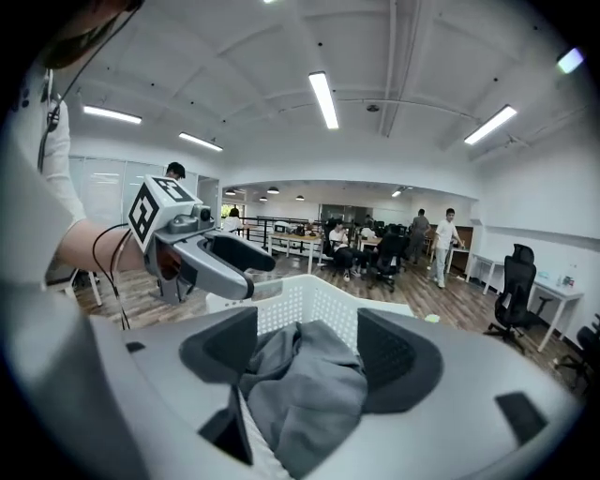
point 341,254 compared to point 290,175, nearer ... point 341,254
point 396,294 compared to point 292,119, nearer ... point 396,294
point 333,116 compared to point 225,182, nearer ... point 333,116
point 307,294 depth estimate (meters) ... 0.36
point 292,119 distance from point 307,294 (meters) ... 4.44
